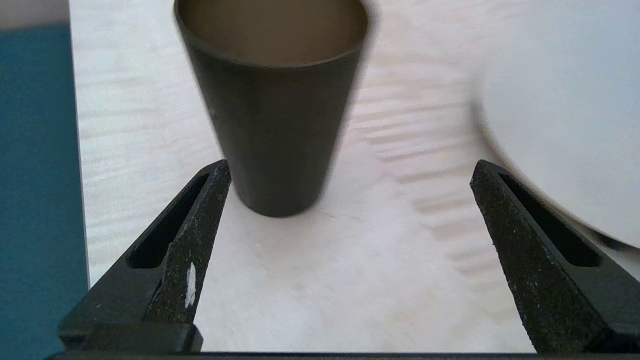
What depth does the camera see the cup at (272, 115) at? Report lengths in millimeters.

128mm

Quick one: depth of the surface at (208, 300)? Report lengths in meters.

0.165m

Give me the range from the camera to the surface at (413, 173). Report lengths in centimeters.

22.6cm

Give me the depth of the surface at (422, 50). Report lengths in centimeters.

31.9cm

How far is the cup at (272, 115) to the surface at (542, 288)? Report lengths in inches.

4.1in

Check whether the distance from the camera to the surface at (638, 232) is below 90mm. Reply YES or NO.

NO

